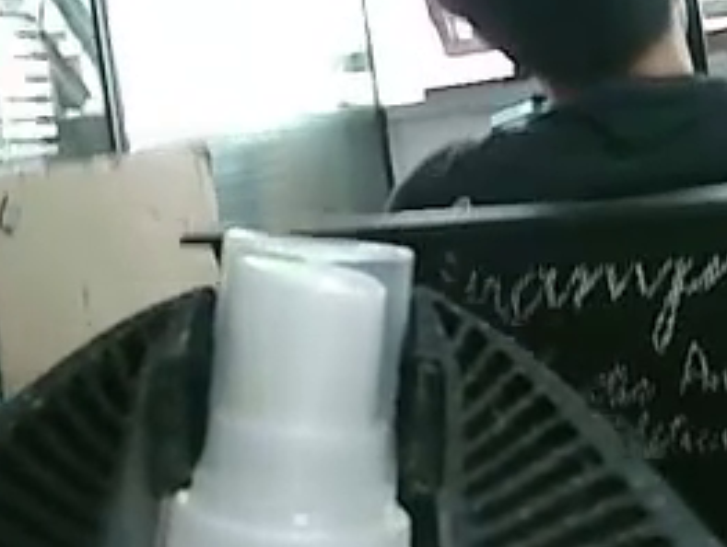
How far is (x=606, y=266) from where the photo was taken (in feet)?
2.171

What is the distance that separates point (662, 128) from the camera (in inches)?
33.71

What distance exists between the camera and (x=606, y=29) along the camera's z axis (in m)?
0.873

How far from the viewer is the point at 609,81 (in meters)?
0.889

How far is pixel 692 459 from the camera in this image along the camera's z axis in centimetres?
67.6

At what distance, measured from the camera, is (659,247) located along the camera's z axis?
0.655m

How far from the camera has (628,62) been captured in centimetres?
88.6

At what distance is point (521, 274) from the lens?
0.668m

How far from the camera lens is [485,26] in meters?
0.902
